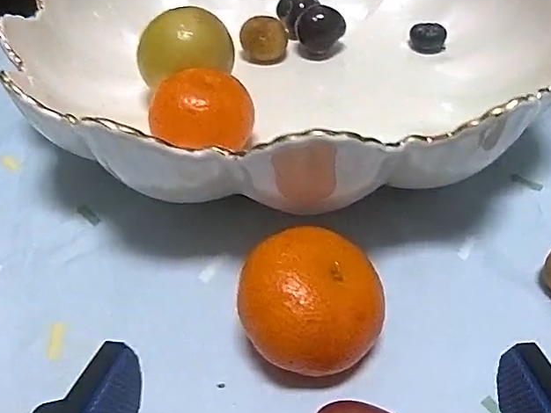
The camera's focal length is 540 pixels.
- Should a gripper that must stay clear of the blueberry @ 321,25 avoid moving left from the green fruit @ 179,37, as seen by the camera?
(a) no
(b) yes
- a
- If the green fruit @ 179,37 were slid sideways to the nearer side edge of the photo, which edge would it reach, right or left?
(a) right
(b) left
- b
- Which statement about distance from the camera is true: the green fruit @ 179,37 is nearer or the larger orange @ 306,291 is nearer?
(a) the larger orange is nearer
(b) the green fruit is nearer
- a
- Suppose a person claims the blueberry @ 321,25 is farther from the lens than the larger orange @ 306,291. Is that person wrong or right?
(a) wrong
(b) right
- b
